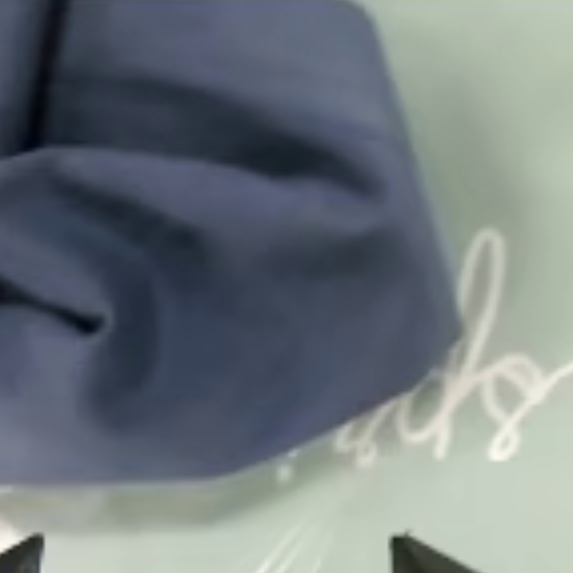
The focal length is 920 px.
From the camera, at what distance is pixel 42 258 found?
0.217 m

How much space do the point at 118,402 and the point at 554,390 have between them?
9.7 centimetres

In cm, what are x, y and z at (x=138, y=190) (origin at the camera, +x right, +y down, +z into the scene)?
(-3.4, -2.2, 20.9)

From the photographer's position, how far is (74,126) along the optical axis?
0.706ft

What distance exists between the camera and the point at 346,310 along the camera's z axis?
0.653 ft

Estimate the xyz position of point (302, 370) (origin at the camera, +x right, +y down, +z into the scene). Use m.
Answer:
(0.004, 0.019, 0.206)

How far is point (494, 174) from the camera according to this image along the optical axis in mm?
182

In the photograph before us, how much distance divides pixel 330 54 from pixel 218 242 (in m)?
0.046

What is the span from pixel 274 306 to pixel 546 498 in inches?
2.79

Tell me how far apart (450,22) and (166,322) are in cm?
8.8

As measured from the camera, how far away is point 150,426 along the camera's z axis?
8.51 inches

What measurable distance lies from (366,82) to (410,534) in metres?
0.100

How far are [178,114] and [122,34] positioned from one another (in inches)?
0.84

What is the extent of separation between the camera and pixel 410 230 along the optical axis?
190 mm

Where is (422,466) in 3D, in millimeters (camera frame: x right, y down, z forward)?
(30, 40, 204)

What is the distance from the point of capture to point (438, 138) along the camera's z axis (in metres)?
0.184

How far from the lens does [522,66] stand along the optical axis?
17.5 centimetres

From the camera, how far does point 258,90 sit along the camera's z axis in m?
0.195
